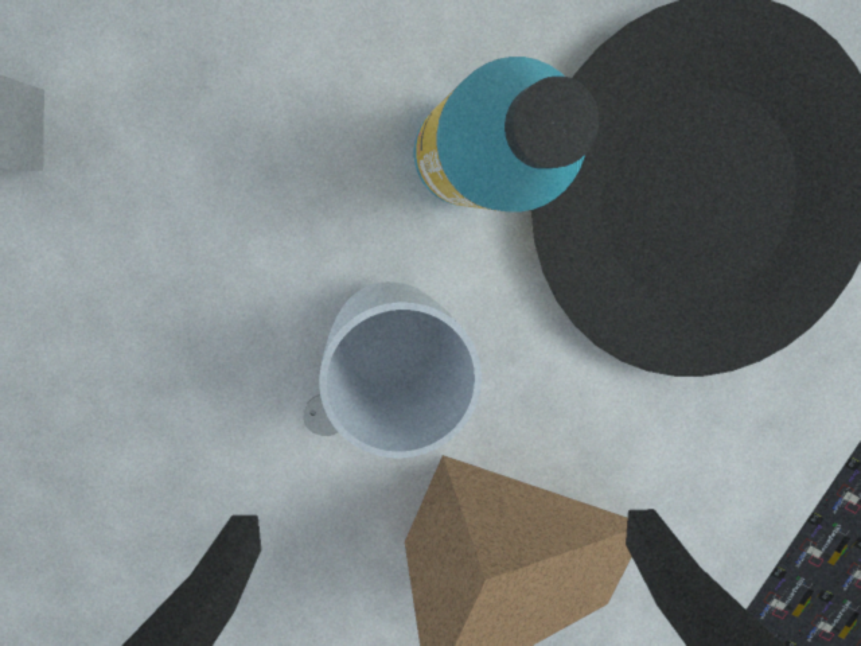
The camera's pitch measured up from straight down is 14°.
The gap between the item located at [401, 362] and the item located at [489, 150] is 5.2cm.
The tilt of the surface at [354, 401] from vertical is 2°.
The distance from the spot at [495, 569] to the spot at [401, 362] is 14.7cm.
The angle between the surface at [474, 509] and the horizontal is 90°.
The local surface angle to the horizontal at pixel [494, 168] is 62°.
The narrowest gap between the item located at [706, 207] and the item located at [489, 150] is 0.8cm.
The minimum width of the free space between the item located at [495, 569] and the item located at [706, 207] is 10.6cm.
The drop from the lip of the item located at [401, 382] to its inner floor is 9.6cm.
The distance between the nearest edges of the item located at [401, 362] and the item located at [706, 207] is 6.6cm.
